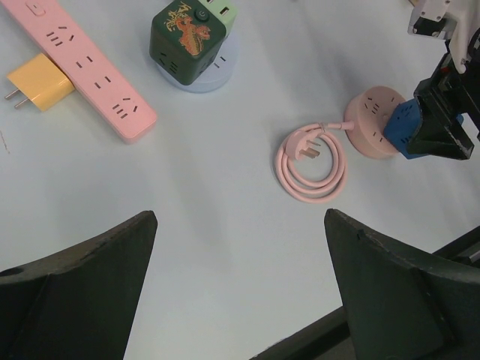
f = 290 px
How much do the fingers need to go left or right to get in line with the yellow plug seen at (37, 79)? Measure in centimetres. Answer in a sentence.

The left/right gap between the gripper fingers and the yellow plug seen at (37, 79) measures 20.2 cm to the left.

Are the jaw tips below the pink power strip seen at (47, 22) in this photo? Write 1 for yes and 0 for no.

1.

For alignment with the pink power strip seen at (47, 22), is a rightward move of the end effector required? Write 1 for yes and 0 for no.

0

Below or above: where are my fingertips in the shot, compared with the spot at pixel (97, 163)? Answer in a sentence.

The fingertips appear below the spot at pixel (97, 163) in the shot.

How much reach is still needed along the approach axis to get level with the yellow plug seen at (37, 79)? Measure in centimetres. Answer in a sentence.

The gripper's remaining advance to be level with the yellow plug seen at (37, 79) is 18.3 cm.

